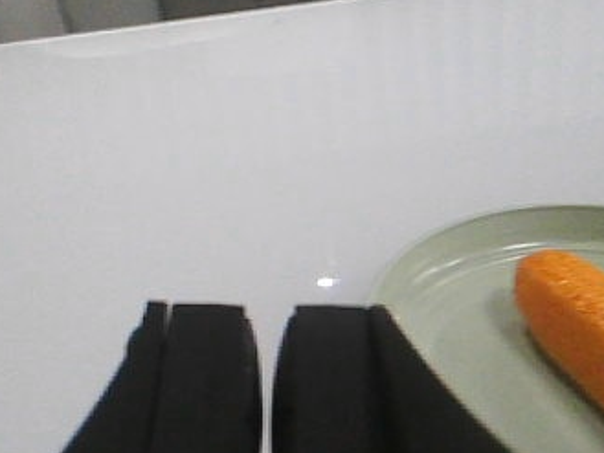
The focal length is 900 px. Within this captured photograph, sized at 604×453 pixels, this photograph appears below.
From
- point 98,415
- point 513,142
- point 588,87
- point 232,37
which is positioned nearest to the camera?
point 98,415

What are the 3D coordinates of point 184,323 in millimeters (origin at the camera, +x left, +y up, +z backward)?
(14, -11, -106)

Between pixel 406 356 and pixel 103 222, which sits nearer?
pixel 406 356

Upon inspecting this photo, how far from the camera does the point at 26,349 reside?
437mm

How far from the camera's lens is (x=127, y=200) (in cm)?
55.3

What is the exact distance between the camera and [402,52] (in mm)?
732

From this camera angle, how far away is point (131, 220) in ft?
1.751

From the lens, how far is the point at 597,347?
34.9cm

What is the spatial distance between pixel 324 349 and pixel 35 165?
534 millimetres

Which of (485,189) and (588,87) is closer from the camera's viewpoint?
(485,189)

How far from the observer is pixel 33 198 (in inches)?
22.20

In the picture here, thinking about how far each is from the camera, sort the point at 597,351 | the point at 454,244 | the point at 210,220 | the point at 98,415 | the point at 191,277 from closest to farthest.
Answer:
the point at 98,415 → the point at 597,351 → the point at 454,244 → the point at 191,277 → the point at 210,220

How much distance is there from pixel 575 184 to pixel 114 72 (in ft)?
1.289

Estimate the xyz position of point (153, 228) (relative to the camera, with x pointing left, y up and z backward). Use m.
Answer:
(0.087, -0.001, -0.524)

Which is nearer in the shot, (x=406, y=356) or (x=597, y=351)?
(x=406, y=356)

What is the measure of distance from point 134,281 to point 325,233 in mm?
108

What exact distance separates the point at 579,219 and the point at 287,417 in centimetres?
38.5

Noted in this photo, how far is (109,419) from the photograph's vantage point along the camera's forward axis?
0.089 metres

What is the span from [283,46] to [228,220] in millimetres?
285

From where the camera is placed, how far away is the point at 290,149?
59.7cm

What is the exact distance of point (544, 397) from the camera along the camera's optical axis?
370 mm

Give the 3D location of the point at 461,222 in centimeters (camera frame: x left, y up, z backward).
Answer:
(-7.8, 0.2, -44.6)

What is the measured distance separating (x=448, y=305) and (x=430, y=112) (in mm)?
242
